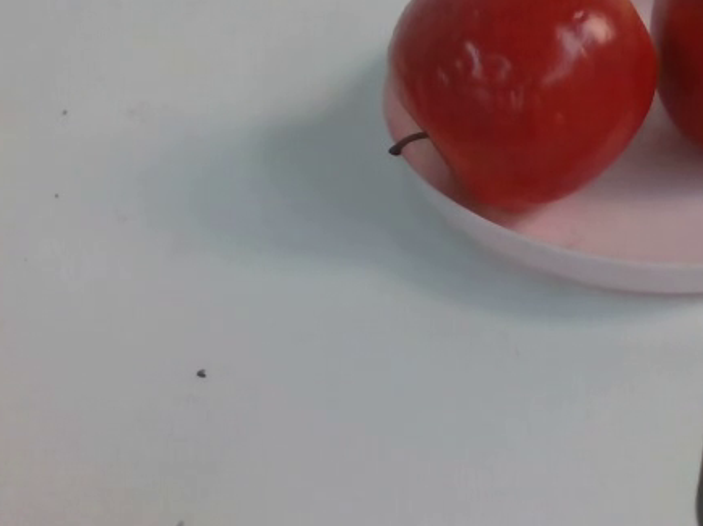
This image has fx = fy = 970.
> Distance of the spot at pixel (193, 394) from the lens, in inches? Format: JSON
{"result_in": 11}
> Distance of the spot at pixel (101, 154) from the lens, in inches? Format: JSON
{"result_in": 15}
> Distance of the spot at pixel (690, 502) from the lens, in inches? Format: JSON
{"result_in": 9}
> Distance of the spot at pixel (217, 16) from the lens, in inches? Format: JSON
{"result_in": 17}
